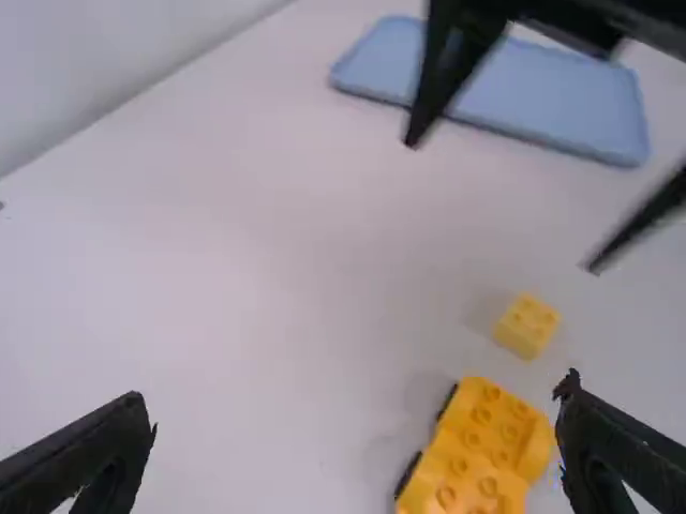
how much left or right till im lined up with the small yellow block at column 530, row 323
Measure in inches.
4.6 inches right

Ignoring left-right and up-down, how far ahead of the fingers along the tool axis is the small yellow block at column 530, row 323, in inches?
around 6.3 inches

